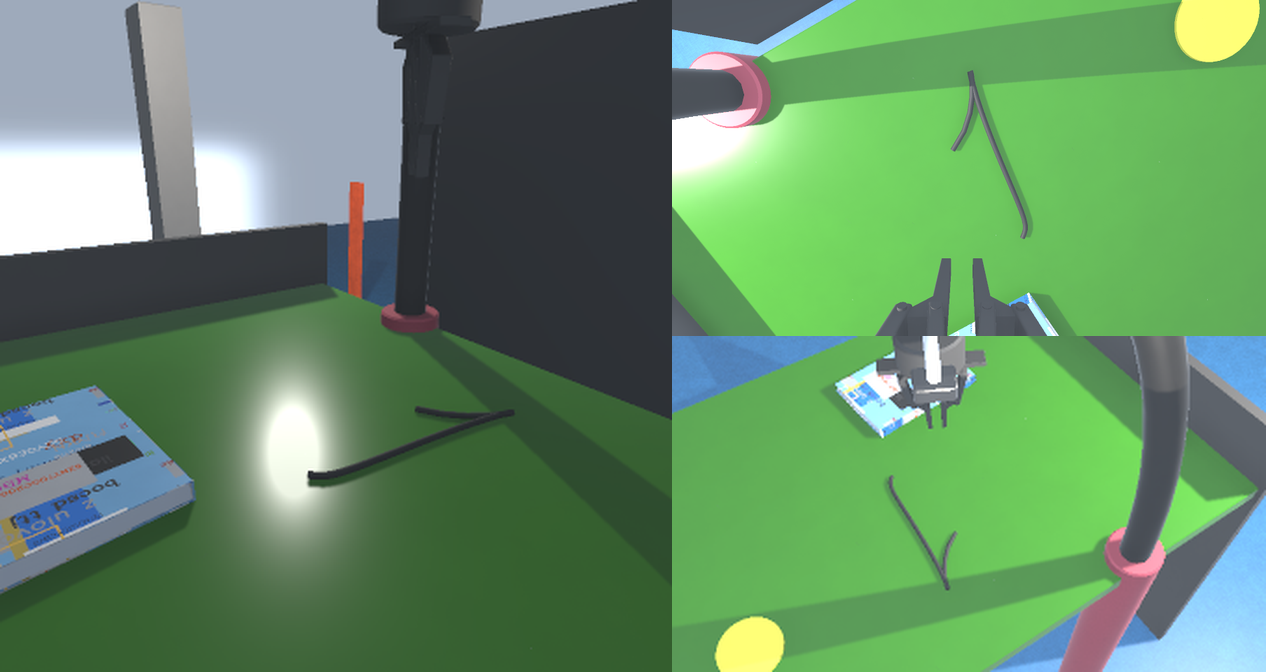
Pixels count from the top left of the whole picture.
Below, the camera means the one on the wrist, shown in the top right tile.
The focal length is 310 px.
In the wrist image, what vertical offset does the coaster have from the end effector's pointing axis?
Up: 6.6 in.
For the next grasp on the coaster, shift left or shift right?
Right.
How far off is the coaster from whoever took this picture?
Approximately 14.6 in.
